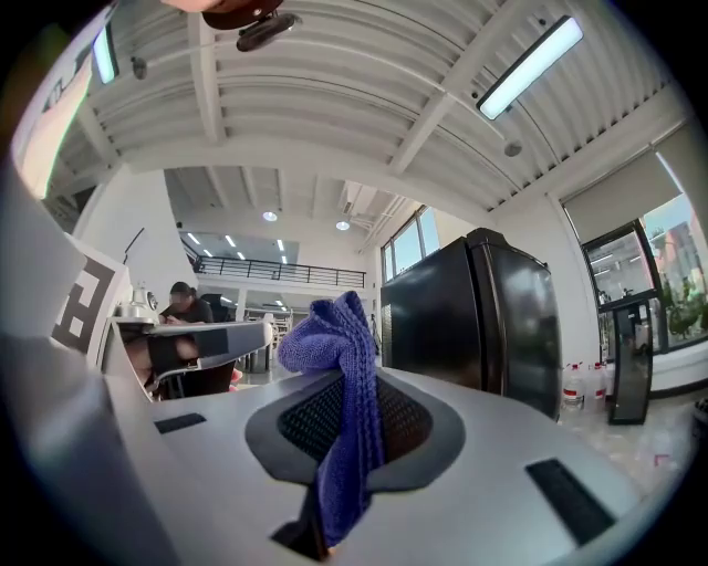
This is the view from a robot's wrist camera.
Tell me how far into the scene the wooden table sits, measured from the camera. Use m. Not in the image.
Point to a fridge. (487, 322)
